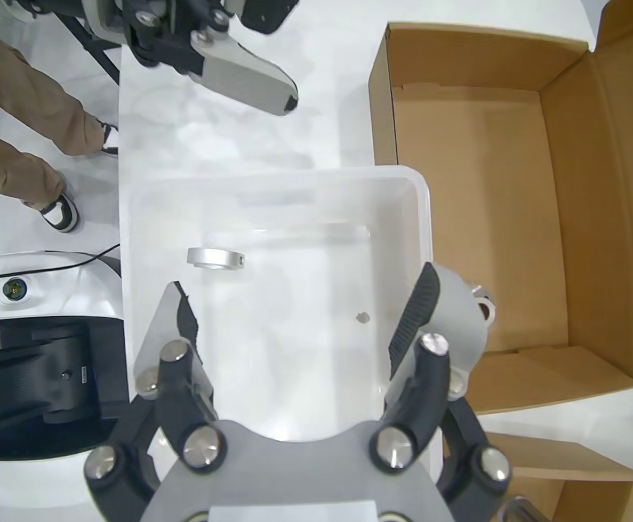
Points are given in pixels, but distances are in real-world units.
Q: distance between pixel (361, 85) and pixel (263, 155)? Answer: 13.2 centimetres
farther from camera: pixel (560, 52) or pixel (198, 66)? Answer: Pixel (560, 52) sits farther back.
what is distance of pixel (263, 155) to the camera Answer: Somewhere near 25.8 centimetres.
